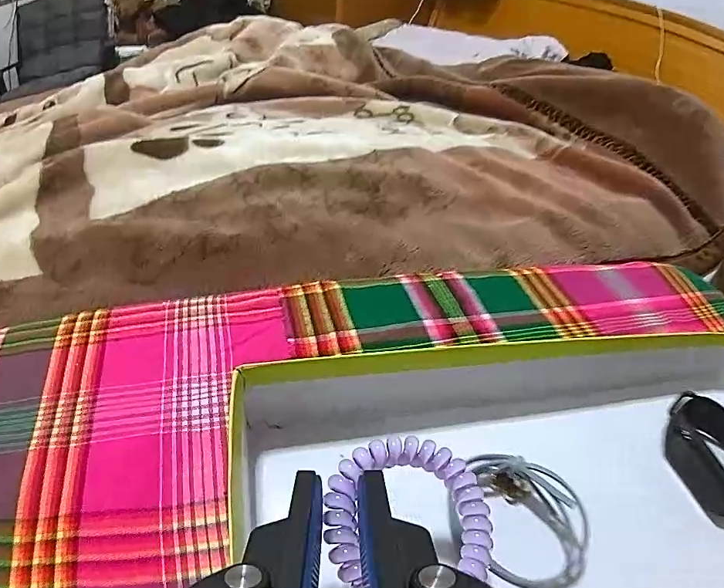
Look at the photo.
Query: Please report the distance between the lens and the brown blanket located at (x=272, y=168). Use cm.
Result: 52.8cm from the camera.
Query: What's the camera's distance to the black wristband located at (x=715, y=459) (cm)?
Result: Depth: 15.9cm.
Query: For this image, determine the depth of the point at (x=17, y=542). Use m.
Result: Around 0.124m.
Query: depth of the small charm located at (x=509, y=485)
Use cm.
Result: 16.5cm, roughly.
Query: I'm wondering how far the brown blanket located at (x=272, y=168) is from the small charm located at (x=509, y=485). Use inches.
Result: About 17.8in apart.
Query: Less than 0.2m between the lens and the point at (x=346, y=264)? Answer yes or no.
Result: No
